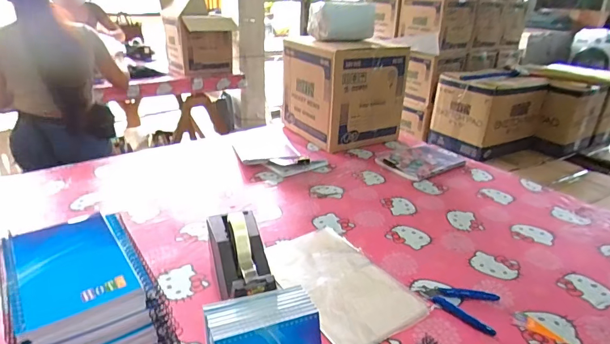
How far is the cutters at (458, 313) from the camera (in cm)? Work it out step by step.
Endpoints: (415, 290), (495, 330)
True span ≈ 13.9 cm
Span in the image = √((495 − 415)² + (330 − 290)²) = 89 px
Focal length ≈ 400 px
Distance from the camera = focal length × true span / span in the image = 400 × 13.9 / 89 = 62.5 cm
